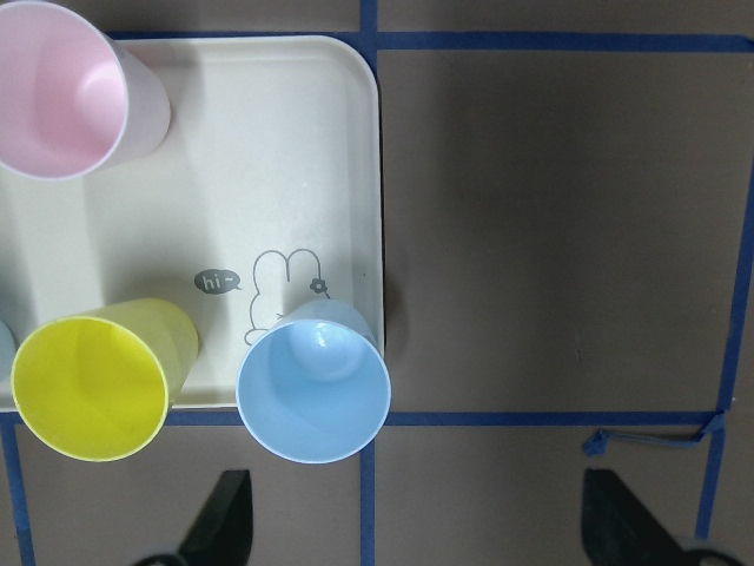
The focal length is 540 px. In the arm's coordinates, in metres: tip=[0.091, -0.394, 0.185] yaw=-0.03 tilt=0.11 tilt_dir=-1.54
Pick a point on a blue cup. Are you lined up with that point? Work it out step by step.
Blue cup: at (312, 388)
Going straight down, the gripper lands at: (397, 312)
Error right in the image ≈ -0.052 m
Error up in the image ≈ -0.039 m
Image right, in the arm's axes = (cos(yaw), sin(yaw)) = (cos(-0.03), sin(-0.03)) = (1.000, -0.030)
Image up, in the arm's axes = (-sin(yaw), cos(yaw)) = (0.030, 1.000)
Move = error right × image right + error up × image up = -0.052 × (1.000, -0.030) + (-0.039) × (0.030, 1.000) = (-0.053, -0.037) m
Goal = tip + move = (0.091, -0.394) + (-0.053, -0.037) = (0.038, -0.431) m
Length of the move = √((-0.053)² + (-0.037)²) = 0.065 m
Lined up (within 0.02 m)? 0.065 ≥ 0.02, so no
